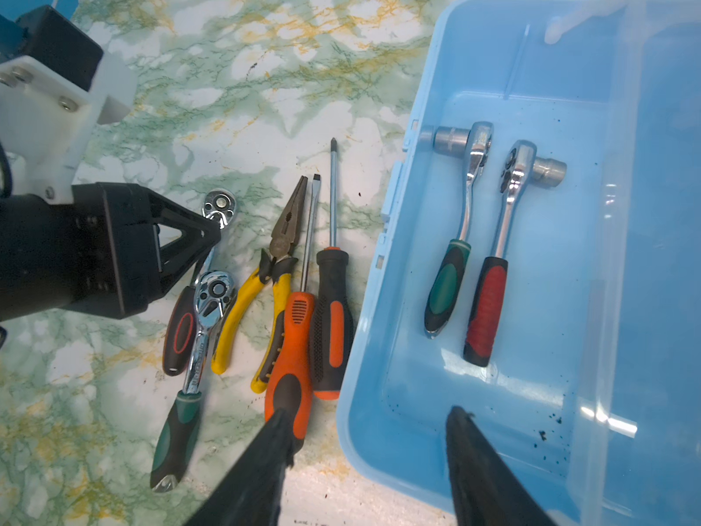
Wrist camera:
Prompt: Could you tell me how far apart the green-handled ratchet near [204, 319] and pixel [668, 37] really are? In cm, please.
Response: 34.7

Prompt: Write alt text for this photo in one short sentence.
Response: Hand tools lie on a marbled surface beside a blue plastic box holding two ratchets.

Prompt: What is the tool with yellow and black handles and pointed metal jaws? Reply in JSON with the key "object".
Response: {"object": "pliers"}

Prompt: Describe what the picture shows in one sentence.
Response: A robot arm or gripper is over a green and white marbled surface with ratchets, screwdrivers and pliers on it, next to a light blue box with two more ratchets inside.

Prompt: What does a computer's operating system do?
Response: It manages the computer's hardware and lets other programs run.

